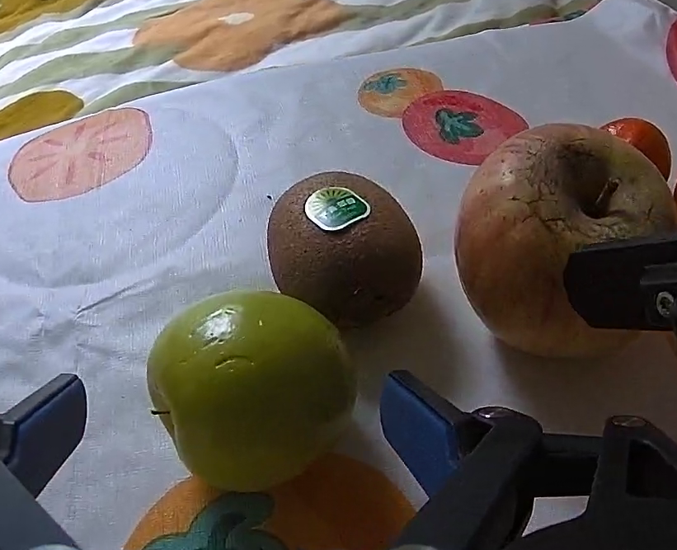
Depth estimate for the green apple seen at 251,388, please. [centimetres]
13.0 cm.
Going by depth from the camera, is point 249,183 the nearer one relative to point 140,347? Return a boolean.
False
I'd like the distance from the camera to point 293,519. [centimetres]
16.4 cm.
